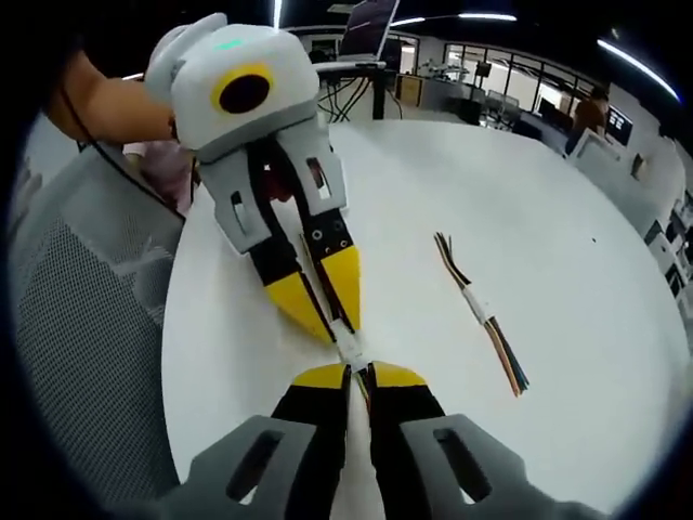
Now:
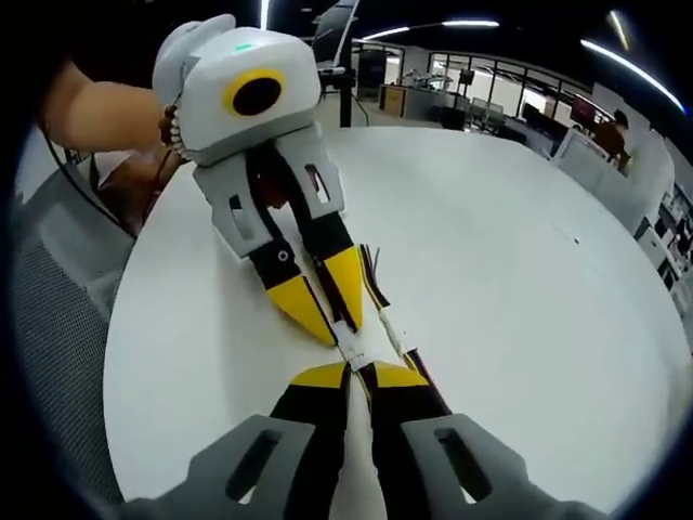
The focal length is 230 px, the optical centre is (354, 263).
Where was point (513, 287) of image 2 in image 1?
[549, 275]
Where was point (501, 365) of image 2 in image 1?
[546, 334]
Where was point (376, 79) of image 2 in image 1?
[392, 68]
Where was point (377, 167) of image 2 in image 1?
[427, 162]
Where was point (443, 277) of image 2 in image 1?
[500, 264]
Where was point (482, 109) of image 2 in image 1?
[498, 102]
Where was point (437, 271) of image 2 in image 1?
[496, 259]
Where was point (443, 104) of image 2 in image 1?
[459, 95]
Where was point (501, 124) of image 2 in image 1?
[517, 117]
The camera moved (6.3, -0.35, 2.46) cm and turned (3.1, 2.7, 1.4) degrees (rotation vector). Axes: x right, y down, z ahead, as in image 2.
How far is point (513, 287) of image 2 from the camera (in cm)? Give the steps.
Same point in image 1: (549, 275)
Lens distortion: too large to triangulate
Estimated depth ≈ 16.8 cm
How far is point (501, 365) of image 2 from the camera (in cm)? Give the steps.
Same point in image 1: (546, 334)
Lens distortion: too large to triangulate
Estimated depth ≈ 12.1 cm
